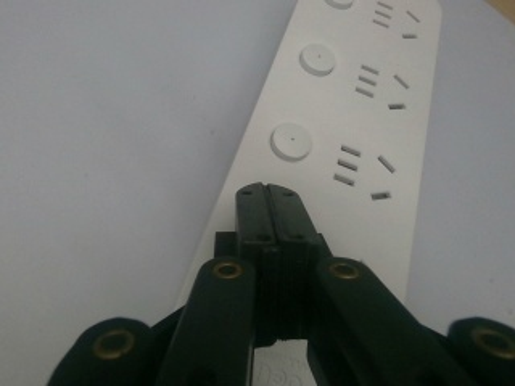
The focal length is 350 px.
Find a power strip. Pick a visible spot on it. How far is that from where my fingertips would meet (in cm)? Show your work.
Where the fingertips would meet: pixel (252, 213), depth ≈ 11.2 cm
Power strip: pixel (332, 143), depth ≈ 13.4 cm
Ahead = object depth - fingertip depth = 13.4 - 11.2 = 2.2 cm
Right of the fingertips ≈ 3.2 cm
Down from the fingertips ≈ -2.5 cm
Straight-line distance = √(ahead² + right² + down²) = √(2.2² + 3.2² + (-2.5)²) = 4.6 cm
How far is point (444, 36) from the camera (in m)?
0.221
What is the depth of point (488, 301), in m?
0.154
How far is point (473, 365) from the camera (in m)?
0.051
